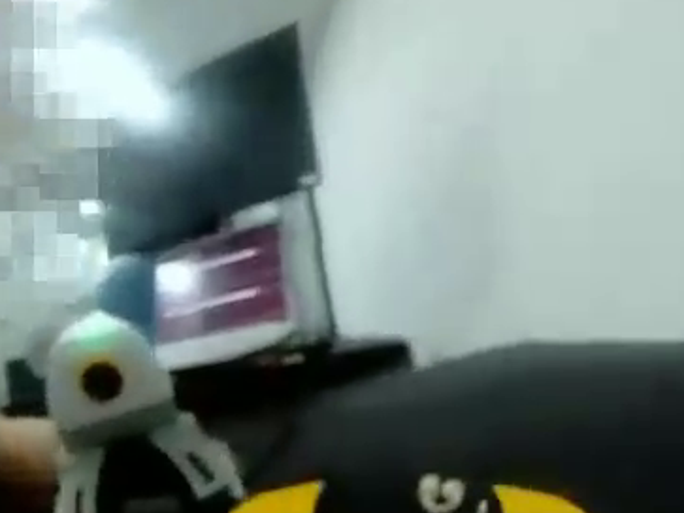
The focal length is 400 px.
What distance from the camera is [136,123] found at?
2.979 ft

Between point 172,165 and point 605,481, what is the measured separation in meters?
0.95

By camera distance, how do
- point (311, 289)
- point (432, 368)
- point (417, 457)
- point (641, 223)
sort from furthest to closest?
point (311, 289), point (432, 368), point (641, 223), point (417, 457)

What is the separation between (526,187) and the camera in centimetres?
72.4

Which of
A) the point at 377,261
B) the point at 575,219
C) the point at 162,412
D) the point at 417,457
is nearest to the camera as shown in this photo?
the point at 162,412

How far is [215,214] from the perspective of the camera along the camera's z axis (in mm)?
811

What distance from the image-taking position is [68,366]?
0.16 meters

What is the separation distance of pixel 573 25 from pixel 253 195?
0.67 metres

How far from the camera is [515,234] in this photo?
2.555 feet

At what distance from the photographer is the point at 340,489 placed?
262mm

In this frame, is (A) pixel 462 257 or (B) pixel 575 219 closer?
(B) pixel 575 219

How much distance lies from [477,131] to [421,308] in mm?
613

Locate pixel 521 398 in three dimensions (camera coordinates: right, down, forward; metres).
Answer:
(0.194, 0.155, 0.386)

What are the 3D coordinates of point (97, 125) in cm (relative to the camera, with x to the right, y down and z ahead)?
(-193.3, -105.8, 257.9)

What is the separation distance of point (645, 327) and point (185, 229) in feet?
2.97

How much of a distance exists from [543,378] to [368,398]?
260 millimetres

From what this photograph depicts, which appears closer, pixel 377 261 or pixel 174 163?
pixel 174 163

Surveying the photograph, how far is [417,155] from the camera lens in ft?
3.71

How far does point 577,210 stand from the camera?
0.60 metres

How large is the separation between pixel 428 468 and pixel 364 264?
1425 mm

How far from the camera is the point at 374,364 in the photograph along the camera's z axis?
134.6 centimetres

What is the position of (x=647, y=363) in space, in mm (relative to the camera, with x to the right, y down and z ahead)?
(359, 119, 361)

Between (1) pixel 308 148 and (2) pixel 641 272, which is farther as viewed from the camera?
(1) pixel 308 148
